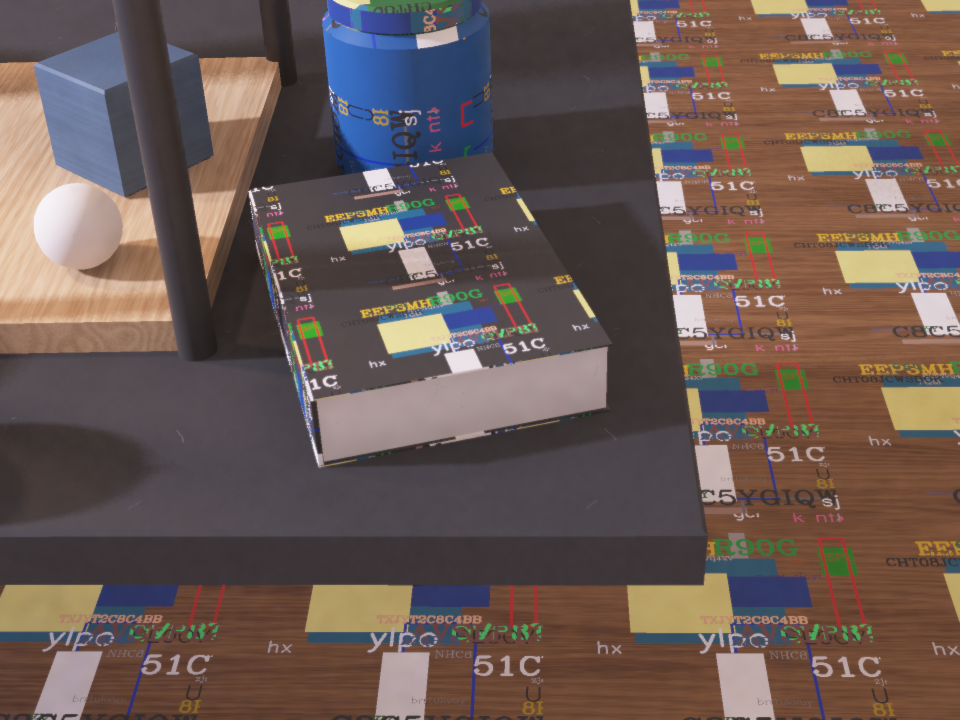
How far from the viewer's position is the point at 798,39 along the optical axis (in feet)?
8.881

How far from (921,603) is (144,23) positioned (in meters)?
1.158

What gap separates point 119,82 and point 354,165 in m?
0.131

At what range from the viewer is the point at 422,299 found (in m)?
0.624

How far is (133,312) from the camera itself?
25.85 inches

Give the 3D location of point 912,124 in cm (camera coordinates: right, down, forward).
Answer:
(73.0, -39.7, 239.4)

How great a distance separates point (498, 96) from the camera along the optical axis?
87.8cm

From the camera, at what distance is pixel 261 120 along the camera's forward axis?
2.721 feet

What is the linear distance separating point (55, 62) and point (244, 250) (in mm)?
143

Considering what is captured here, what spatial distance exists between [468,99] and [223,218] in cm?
14.4

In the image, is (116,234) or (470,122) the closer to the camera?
(116,234)

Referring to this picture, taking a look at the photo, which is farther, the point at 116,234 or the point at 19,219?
the point at 19,219

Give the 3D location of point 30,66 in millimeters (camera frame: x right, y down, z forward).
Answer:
(-284, -186, 898)

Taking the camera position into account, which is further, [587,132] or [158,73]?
[587,132]

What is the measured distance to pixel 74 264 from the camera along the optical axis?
0.674 meters

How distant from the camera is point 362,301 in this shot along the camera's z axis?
62.4 cm

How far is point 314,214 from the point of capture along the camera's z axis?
690 millimetres
